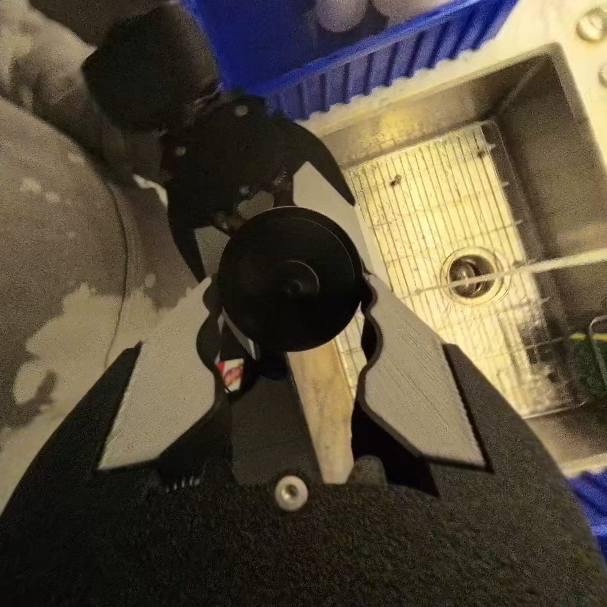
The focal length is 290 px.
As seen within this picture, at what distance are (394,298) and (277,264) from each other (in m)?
0.051

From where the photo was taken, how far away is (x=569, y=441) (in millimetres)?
476

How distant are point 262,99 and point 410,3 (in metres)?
0.325

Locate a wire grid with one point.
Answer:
[432, 201]

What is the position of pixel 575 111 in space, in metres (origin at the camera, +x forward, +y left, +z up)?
(0.430, -0.385, 0.273)

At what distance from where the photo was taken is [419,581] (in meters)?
0.042

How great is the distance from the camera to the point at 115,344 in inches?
9.08

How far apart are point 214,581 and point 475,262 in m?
0.673

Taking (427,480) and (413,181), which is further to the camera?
(413,181)

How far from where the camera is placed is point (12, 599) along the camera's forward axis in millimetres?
42

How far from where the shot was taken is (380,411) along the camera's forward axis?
2.79 inches

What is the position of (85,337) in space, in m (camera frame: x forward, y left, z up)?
(0.209, 0.160, -0.025)

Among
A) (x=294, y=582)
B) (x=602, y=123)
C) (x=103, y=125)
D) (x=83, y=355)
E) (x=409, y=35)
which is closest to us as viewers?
(x=294, y=582)

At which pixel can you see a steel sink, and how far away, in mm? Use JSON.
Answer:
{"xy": [534, 115], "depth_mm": 498}

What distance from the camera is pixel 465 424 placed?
69mm

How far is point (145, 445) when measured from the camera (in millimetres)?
62

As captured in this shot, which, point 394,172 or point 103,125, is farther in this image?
point 394,172

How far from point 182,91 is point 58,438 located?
110mm

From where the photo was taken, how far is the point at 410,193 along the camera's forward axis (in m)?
0.600
